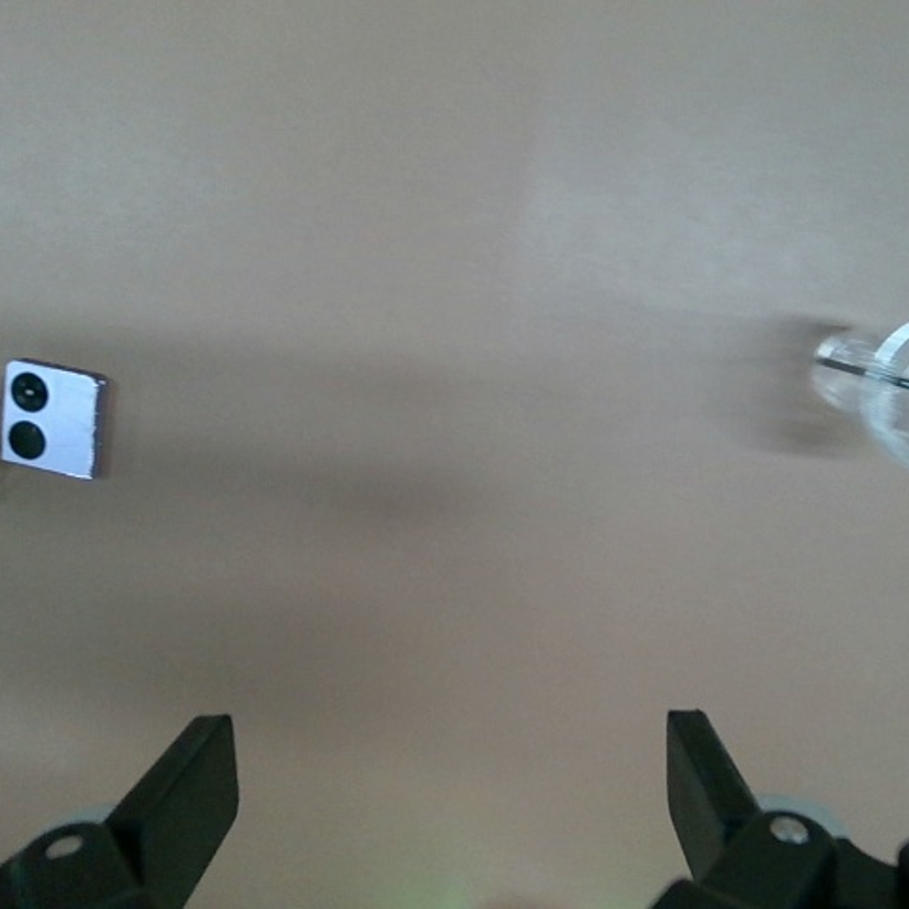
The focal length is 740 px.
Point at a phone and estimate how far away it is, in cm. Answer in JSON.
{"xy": [53, 419], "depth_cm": 58.1}
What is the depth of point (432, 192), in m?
0.54
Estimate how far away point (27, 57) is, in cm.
54.1
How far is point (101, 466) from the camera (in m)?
0.61
